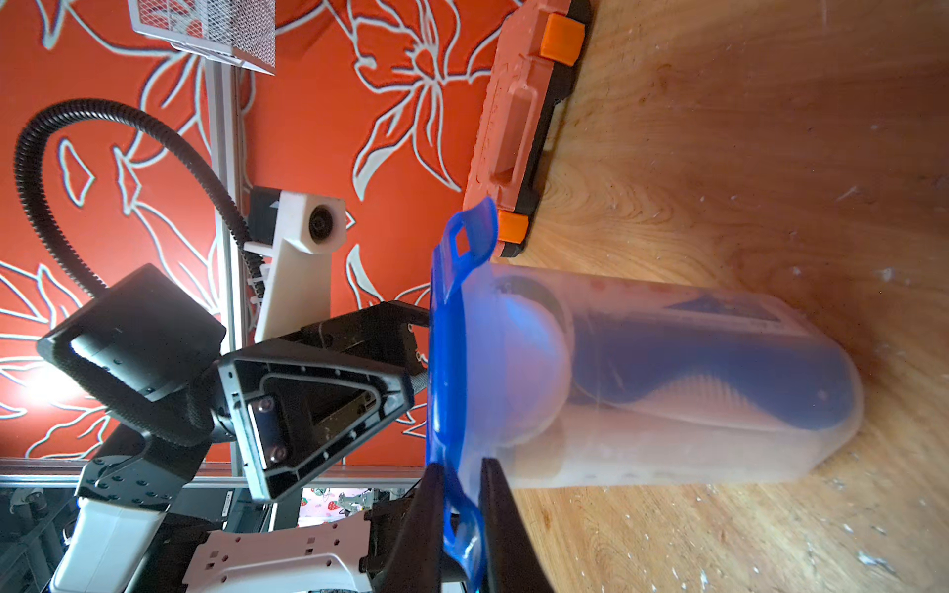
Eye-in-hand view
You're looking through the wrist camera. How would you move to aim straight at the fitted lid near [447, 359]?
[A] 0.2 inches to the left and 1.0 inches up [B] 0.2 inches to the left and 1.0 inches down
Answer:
A
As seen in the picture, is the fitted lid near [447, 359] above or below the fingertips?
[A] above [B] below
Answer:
A
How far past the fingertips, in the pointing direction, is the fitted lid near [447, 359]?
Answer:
0.8 inches
